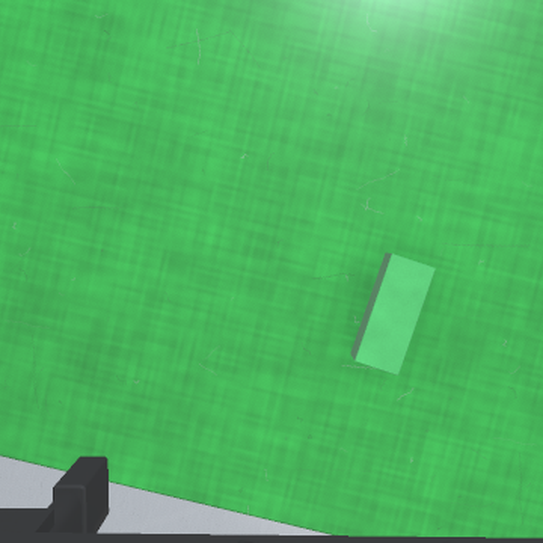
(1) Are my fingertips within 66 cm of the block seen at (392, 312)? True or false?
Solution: True.
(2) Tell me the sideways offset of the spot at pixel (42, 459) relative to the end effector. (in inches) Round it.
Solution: Left by 7 in.
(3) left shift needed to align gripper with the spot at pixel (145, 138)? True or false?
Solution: True.
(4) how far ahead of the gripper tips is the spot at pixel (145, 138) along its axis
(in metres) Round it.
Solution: Approx. 0.31 m.
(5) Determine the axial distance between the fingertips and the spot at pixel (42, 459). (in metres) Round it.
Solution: Approx. 0.29 m.
